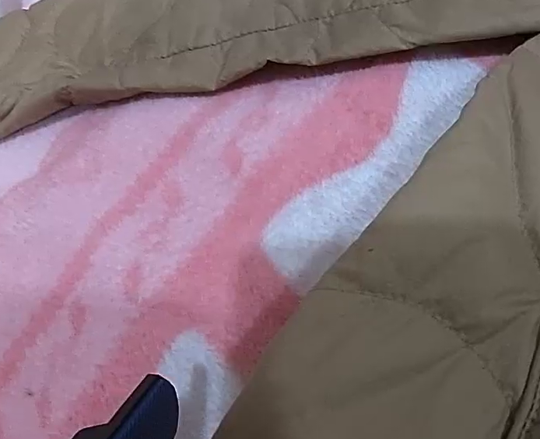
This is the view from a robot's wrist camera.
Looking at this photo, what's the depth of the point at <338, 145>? 169 millimetres.
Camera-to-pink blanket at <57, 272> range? 176 millimetres.
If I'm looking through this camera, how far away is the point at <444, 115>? 166 millimetres.
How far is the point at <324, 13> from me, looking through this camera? 192 millimetres.
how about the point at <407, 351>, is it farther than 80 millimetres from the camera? Yes.
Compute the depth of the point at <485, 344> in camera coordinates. 101 millimetres.
